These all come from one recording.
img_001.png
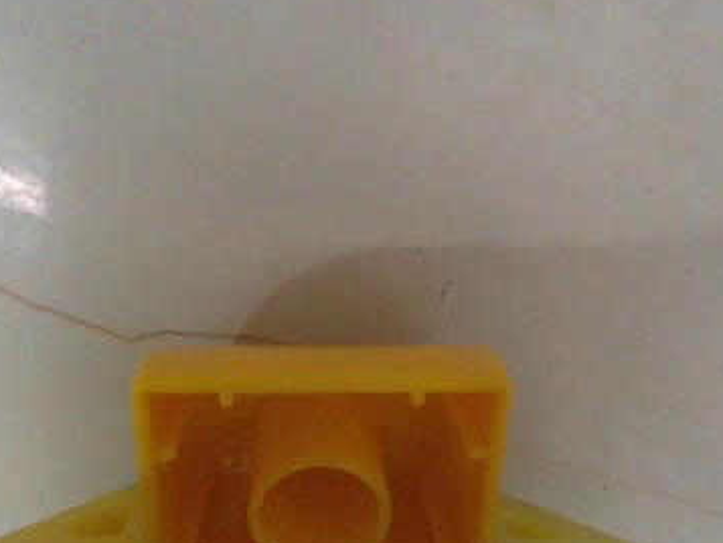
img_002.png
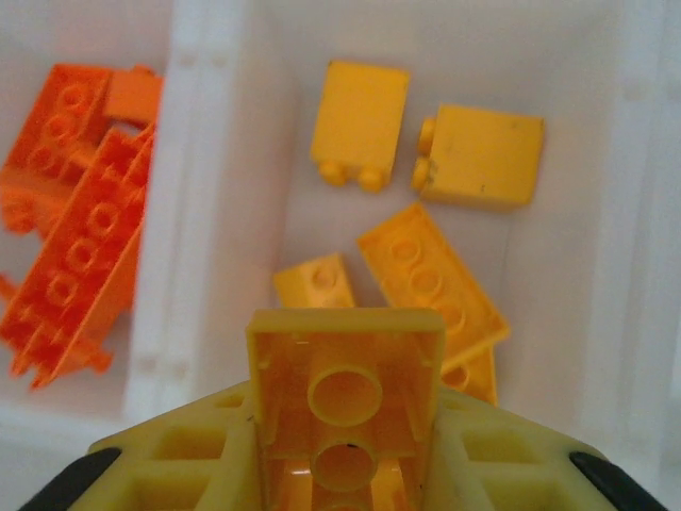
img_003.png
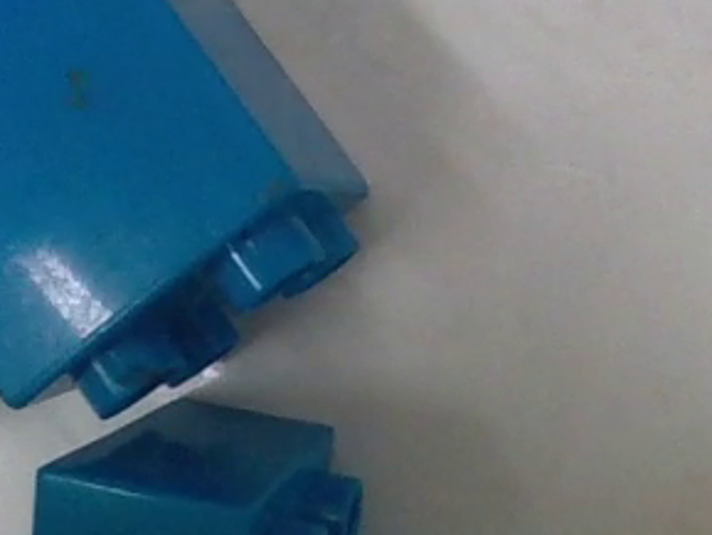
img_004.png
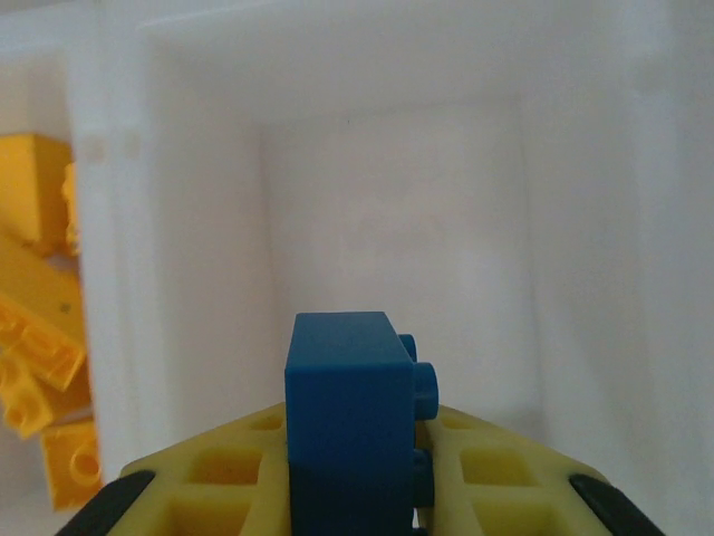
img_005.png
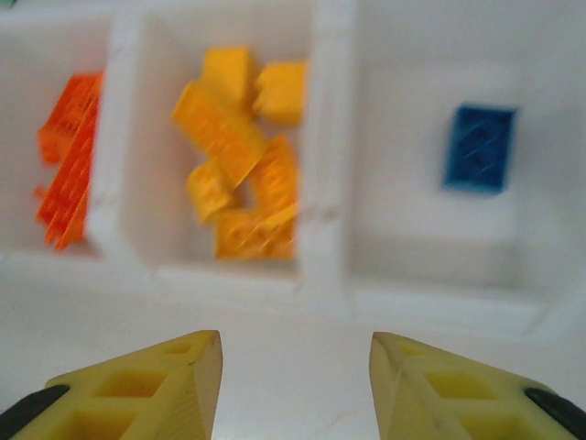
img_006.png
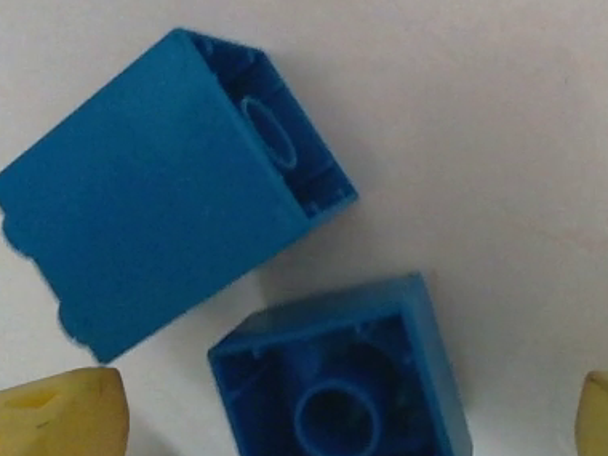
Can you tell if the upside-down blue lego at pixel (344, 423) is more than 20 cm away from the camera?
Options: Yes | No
No
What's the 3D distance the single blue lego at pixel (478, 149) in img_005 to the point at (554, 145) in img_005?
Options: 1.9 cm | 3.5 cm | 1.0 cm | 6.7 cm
3.5 cm
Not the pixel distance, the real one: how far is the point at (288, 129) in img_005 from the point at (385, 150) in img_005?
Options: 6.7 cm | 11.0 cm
6.7 cm
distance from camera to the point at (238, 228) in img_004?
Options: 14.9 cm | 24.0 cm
14.9 cm
